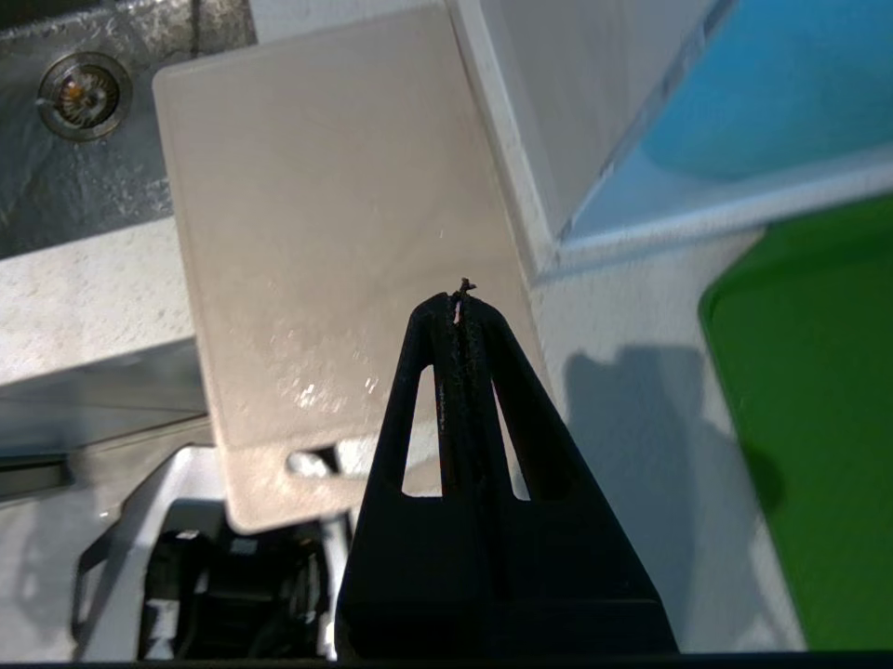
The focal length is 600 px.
<question>Estimate the offset from the camera to the round drain strainer in cm, expressed along x right, y down, z forward.</question>
<answer>(-36.8, -29.3, 70.0)</answer>
